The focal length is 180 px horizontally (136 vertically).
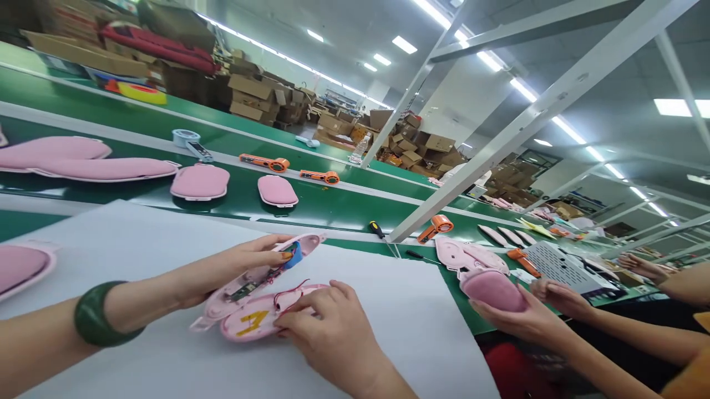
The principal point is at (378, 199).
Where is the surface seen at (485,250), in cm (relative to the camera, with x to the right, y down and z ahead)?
(45.0, 28.2, 73.8)

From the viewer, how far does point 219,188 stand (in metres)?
0.463

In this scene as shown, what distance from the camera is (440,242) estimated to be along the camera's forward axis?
67.3 centimetres

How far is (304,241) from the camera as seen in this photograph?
32.1 cm

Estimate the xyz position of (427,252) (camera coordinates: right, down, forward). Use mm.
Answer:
(181, 266, 657)

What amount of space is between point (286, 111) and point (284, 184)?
4013 millimetres

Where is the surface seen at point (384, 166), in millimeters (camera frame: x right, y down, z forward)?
(53, -430, 1726)

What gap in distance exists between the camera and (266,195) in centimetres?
50.7

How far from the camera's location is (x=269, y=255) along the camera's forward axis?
8.92 inches

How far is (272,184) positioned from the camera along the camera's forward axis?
0.535 meters

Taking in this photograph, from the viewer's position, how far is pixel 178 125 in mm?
716

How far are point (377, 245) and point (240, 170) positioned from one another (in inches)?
22.58

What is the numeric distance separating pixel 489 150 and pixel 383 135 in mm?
752

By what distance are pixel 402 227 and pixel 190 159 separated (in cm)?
77.9

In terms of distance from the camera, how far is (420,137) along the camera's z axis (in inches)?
150.11

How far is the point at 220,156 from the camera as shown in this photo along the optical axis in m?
0.601
